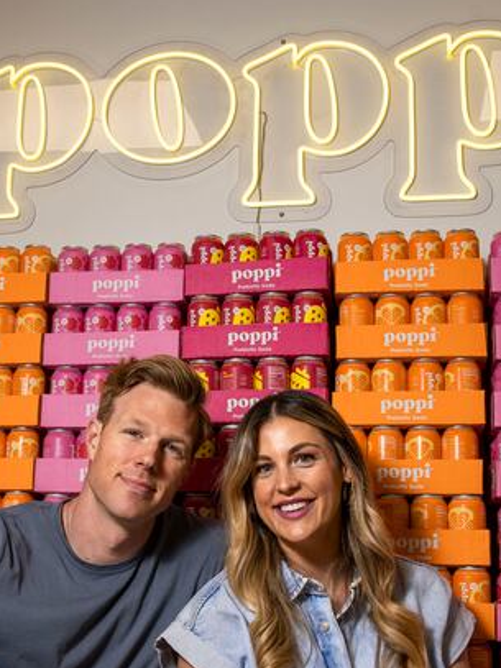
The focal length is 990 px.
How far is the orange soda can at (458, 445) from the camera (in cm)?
231.2
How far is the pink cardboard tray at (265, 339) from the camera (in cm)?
245.3
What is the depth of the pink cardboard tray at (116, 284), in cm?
261.5
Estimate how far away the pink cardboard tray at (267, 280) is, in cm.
250.4
